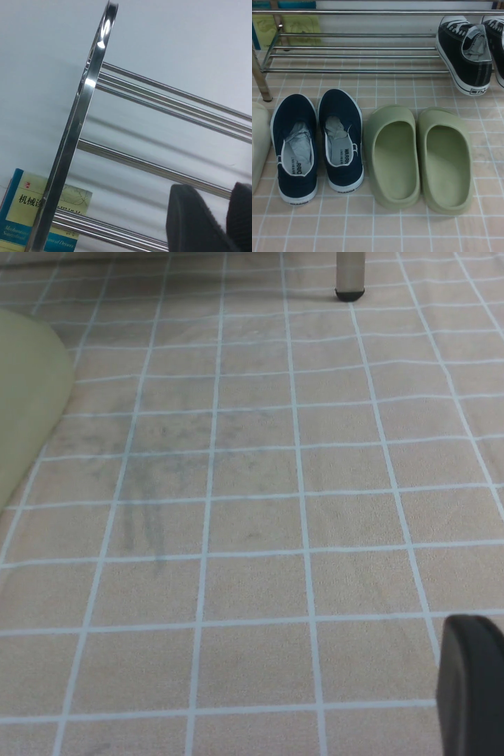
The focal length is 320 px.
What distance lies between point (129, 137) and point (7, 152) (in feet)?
0.640

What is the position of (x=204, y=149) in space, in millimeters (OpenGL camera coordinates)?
(129, -40, -546)

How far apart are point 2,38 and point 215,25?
387 millimetres

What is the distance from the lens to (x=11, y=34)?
525 mm

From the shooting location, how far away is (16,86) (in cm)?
50.4

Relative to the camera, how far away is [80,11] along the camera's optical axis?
565 mm

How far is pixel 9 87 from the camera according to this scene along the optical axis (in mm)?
501

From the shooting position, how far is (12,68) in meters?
0.511

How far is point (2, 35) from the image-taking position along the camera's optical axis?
0.521m

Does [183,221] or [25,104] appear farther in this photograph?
[25,104]

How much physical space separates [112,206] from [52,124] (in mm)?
162

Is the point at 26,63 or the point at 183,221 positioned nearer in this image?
the point at 183,221

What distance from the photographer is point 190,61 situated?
585mm

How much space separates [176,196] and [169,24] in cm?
52.8

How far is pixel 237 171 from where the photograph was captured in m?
0.553

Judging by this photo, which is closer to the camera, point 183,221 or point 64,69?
point 183,221

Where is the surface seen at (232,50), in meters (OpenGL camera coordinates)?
(0.194, 0.138, -0.611)

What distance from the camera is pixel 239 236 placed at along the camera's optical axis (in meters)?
0.110

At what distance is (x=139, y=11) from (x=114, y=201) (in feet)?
1.115

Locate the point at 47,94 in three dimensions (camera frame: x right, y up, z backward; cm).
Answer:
(-12.8, 5.1, -51.3)

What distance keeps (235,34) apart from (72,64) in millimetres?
311
